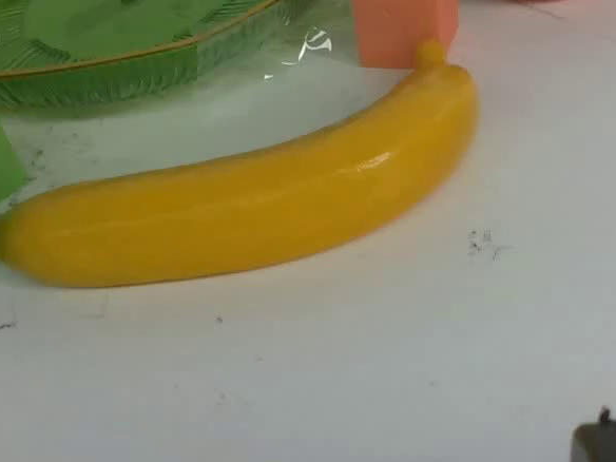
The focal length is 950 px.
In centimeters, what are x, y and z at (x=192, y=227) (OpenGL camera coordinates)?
(-3.7, 0.1, -30.6)

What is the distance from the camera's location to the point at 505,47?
0.400 meters

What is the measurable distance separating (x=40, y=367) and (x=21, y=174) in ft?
0.332

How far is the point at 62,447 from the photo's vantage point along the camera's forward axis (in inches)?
11.05

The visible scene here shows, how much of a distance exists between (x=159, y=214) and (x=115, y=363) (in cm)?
4.9

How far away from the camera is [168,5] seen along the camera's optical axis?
46.9 centimetres

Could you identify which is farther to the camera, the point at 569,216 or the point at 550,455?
the point at 569,216

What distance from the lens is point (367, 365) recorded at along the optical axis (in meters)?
0.285

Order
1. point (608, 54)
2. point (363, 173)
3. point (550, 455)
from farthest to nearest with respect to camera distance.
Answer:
point (608, 54), point (363, 173), point (550, 455)

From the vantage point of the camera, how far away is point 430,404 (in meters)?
0.271

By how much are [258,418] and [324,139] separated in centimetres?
9.5

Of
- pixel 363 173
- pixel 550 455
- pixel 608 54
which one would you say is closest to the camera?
pixel 550 455

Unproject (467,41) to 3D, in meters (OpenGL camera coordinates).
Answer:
(0.068, 0.081, -0.409)

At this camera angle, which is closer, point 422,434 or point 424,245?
point 422,434

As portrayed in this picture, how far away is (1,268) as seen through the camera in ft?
1.130

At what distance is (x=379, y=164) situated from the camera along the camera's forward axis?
0.309 meters

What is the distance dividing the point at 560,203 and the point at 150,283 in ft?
0.465

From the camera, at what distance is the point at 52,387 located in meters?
0.299

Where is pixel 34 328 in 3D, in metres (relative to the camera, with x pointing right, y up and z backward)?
(-0.091, -0.032, -0.320)

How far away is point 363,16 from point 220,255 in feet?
0.443

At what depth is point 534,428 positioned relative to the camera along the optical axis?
25.9 centimetres

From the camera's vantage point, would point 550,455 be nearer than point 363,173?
Yes

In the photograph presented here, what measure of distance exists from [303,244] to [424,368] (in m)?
0.060
